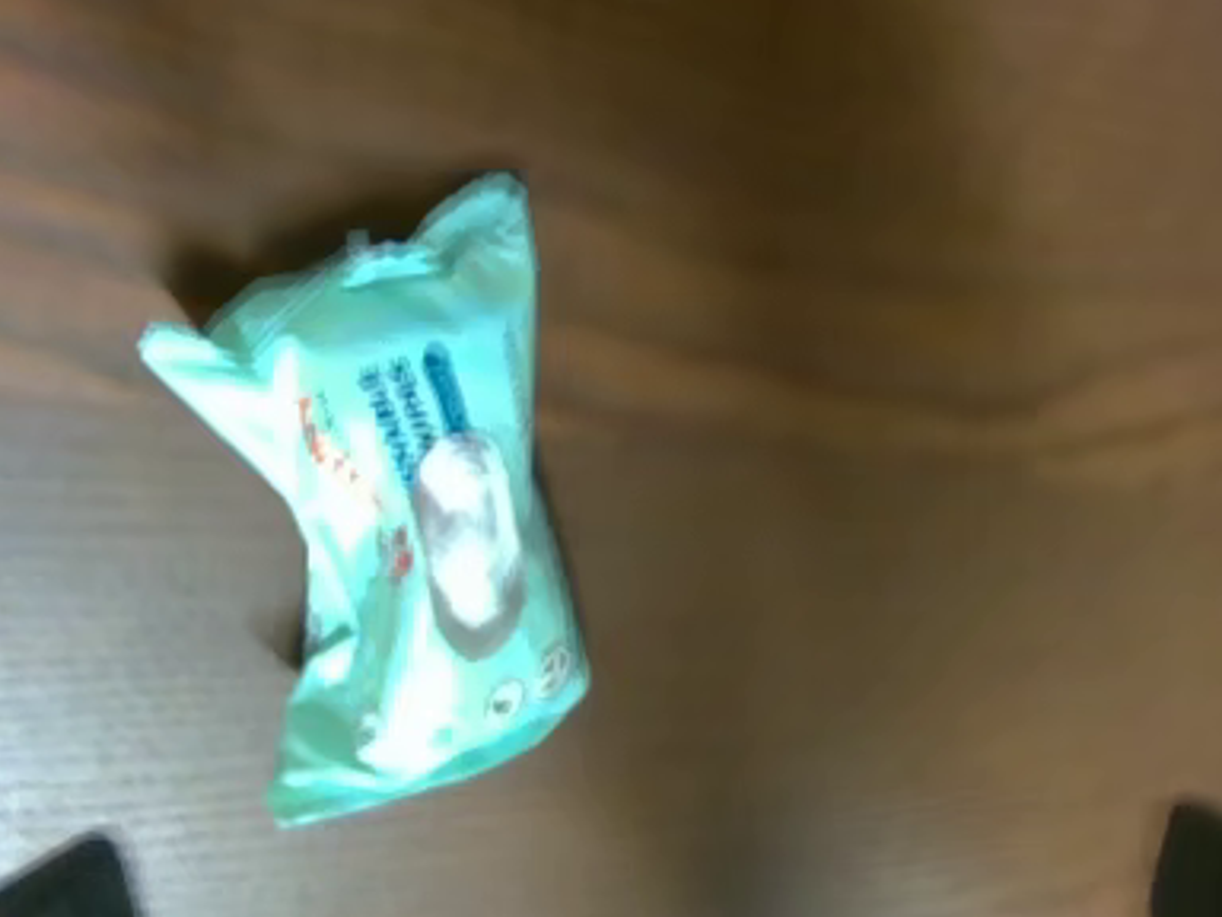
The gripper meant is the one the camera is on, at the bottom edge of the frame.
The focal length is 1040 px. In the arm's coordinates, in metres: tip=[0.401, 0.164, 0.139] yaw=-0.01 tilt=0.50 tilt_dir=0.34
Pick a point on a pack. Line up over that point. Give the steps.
Pack: at (412, 507)
Going straight down, the gripper lands at: (339, 568)
Offset right in the picture ≈ 0.012 m
Offset up in the picture ≈ 0.012 m
Picture right, in the arm's axes = (cos(yaw), sin(yaw)) = (cos(-0.01), sin(-0.01)) = (1.000, -0.010)
Picture up, in the arm's axes = (-sin(yaw), cos(yaw)) = (0.010, 1.000)
Move = offset right × picture right + offset up × picture up = 0.012 × (1.000, -0.010) + 0.012 × (0.010, 1.000) = (0.012, 0.012) m
Target = tip + move = (0.401, 0.164) + (0.012, 0.012) = (0.413, 0.176) m
Length of the move = √(0.012² + 0.012²) = 0.017 m
Lined up before moving (within 0.02 m)? 0.017 < 0.02, so yes
